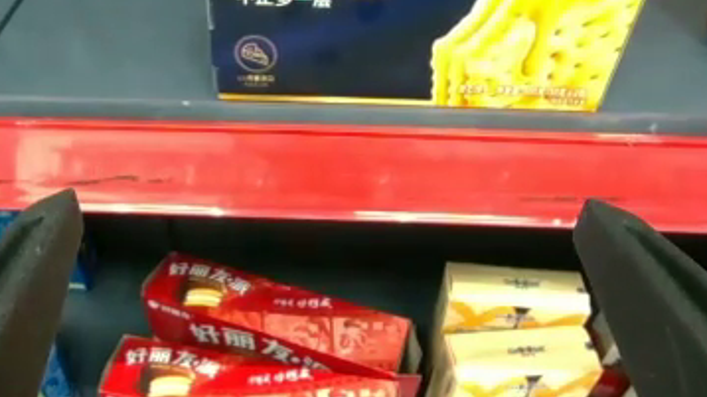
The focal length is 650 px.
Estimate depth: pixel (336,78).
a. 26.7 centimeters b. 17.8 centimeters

a

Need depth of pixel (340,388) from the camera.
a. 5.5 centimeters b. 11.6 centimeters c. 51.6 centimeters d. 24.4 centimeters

c

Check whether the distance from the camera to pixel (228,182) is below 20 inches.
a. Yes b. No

a

